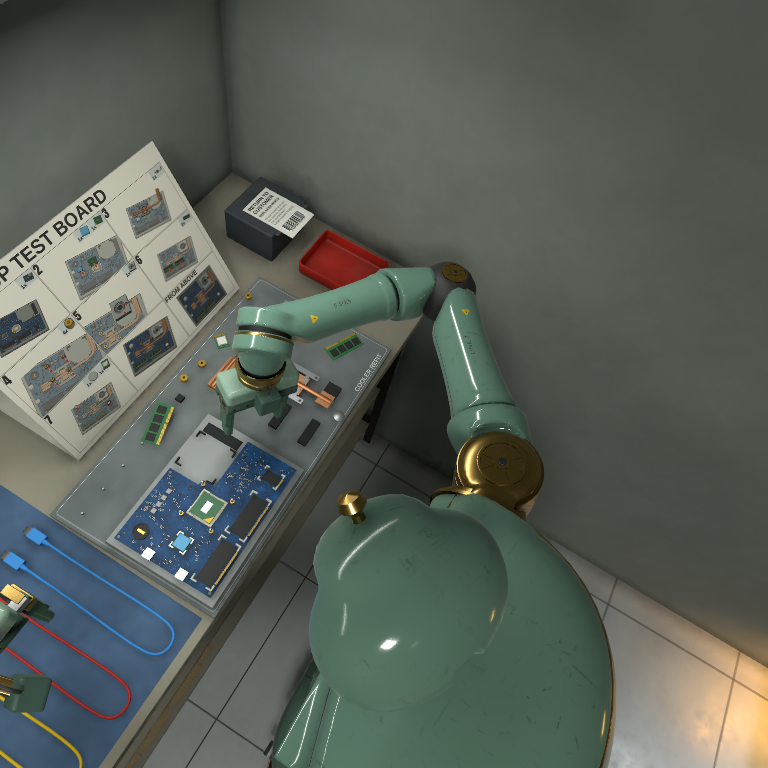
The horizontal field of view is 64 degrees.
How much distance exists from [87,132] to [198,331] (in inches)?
14.11

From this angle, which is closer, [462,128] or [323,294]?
[323,294]

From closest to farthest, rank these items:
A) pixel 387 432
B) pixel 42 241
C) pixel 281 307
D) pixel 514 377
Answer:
pixel 281 307 → pixel 42 241 → pixel 514 377 → pixel 387 432

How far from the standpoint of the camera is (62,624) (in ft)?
2.81

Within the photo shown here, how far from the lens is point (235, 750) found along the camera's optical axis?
4.884ft

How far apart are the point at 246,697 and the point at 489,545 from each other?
1342 mm

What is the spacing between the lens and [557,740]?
51.4 centimetres

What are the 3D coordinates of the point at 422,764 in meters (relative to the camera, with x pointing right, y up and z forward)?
(0.032, -0.316, 0.506)

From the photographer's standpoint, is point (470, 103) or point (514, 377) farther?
point (514, 377)

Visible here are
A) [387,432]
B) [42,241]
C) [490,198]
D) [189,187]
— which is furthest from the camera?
[387,432]

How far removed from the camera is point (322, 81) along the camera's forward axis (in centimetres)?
102.9

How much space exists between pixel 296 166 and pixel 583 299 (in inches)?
24.15

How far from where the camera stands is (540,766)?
0.50 metres

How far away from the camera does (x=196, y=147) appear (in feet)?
3.82

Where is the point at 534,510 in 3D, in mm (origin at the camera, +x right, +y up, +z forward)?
(441, -371, 1790)

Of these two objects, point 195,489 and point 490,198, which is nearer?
point 195,489

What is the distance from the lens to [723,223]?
0.86m

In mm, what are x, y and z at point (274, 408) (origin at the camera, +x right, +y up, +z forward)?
(-159, -36, 885)

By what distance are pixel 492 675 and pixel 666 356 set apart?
0.76 m

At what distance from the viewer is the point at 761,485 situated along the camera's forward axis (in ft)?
4.01

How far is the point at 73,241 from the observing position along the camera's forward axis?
88.9cm

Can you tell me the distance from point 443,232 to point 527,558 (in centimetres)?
70.9

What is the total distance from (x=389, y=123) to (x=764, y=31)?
0.54m
